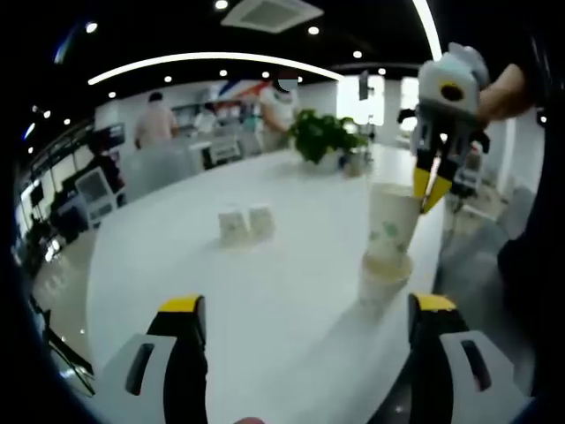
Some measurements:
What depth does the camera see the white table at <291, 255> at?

39.3 cm from the camera.

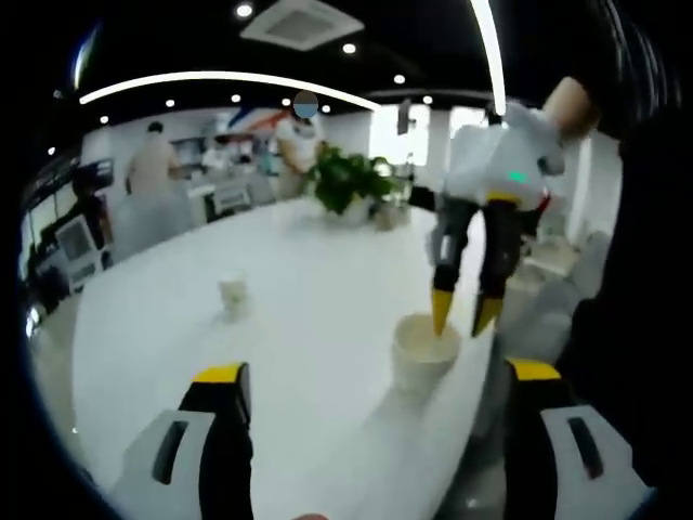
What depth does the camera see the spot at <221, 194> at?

228.4 cm from the camera.

